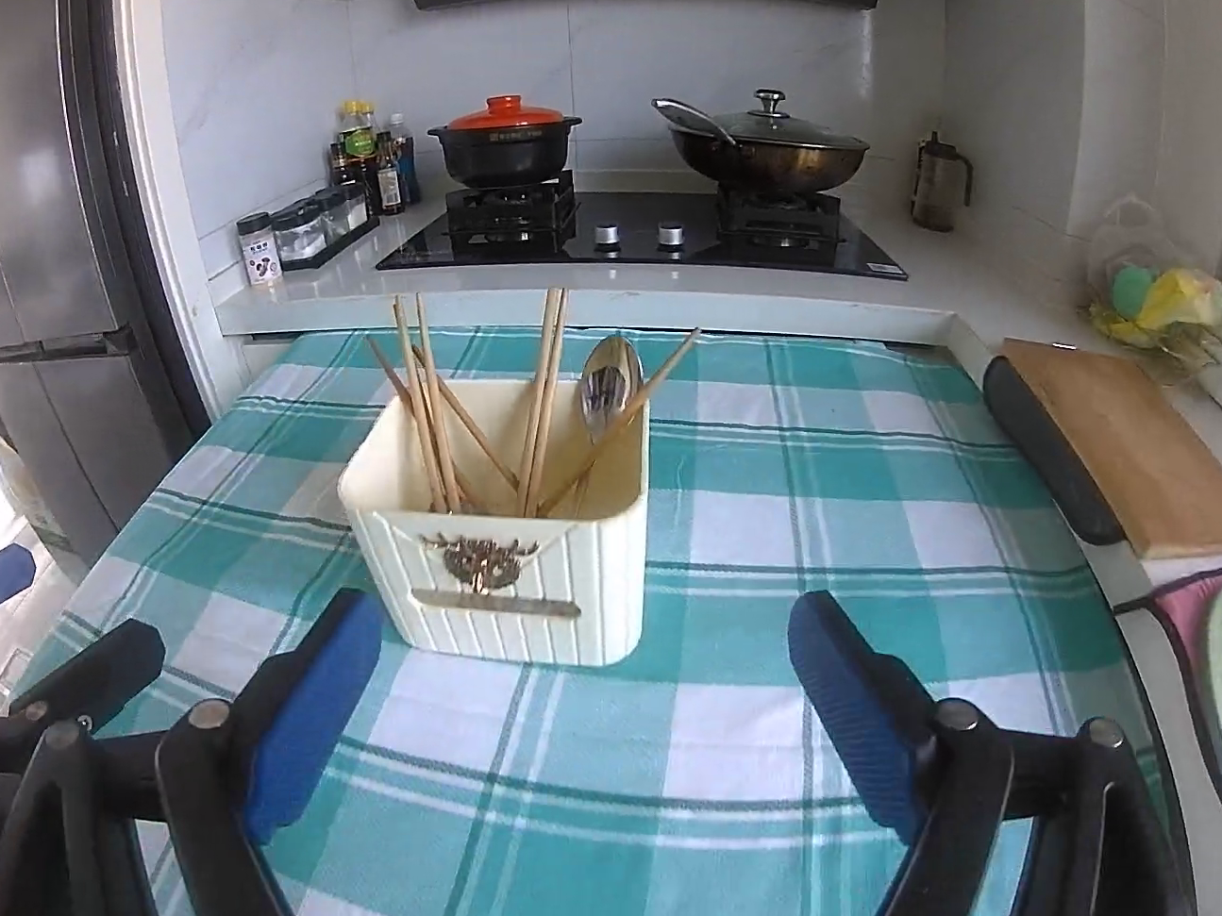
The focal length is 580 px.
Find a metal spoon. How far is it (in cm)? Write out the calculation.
Location: (611, 372)
Edge pixels: (581, 417), (631, 346)
Span in pixels = sqrt((631 - 581)^2 + (417 - 346)^2) = 87 px
True span ≈ 5.4 cm
Distance from the camera = focal length * true span / span in pixels = 580 * 5.4 / 87 = 36.0 cm
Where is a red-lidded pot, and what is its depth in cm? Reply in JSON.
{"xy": [510, 141], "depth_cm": 79.6}
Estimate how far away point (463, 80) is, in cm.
103.4
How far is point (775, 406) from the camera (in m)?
0.55
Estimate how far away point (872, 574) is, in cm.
37.1
